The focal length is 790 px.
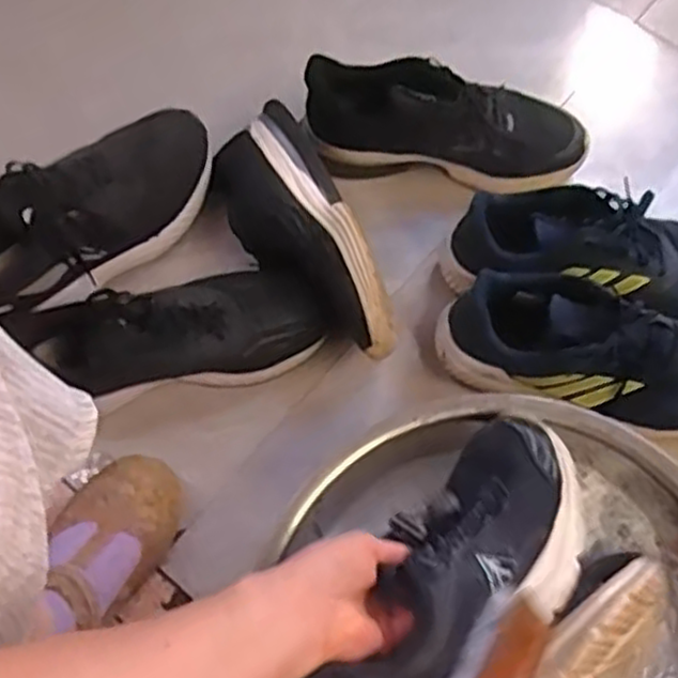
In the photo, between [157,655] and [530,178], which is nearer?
[157,655]

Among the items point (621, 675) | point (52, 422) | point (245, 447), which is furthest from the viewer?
point (245, 447)

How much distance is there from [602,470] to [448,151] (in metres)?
0.347

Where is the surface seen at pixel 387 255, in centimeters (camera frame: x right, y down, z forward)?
(5.1, -8.7, 81.9)

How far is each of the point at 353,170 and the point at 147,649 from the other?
0.578m

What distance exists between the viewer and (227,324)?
72.6cm

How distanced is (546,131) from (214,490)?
49.2 cm

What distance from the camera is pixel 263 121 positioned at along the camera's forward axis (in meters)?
0.810

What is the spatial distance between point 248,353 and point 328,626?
1.084 feet

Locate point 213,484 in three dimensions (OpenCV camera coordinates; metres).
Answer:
(-0.118, 0.137, 0.740)

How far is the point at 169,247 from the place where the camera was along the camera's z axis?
81.1cm

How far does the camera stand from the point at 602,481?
65.3 cm

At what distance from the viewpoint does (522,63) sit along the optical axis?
3.017ft

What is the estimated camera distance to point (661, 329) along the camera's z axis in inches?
26.38

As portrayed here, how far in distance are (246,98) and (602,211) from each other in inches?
19.15

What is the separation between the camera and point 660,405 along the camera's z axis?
27.40 inches

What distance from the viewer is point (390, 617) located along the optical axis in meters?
0.485

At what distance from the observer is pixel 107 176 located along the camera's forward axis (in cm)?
74.8

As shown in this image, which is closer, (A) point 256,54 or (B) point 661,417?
(B) point 661,417

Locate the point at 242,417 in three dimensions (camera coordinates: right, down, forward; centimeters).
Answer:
(-9.3, 7.5, 75.8)

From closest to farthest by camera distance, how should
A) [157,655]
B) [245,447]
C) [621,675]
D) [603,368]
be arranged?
[157,655]
[621,675]
[603,368]
[245,447]

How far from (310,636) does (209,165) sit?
1.725 ft

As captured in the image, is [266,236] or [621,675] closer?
[621,675]
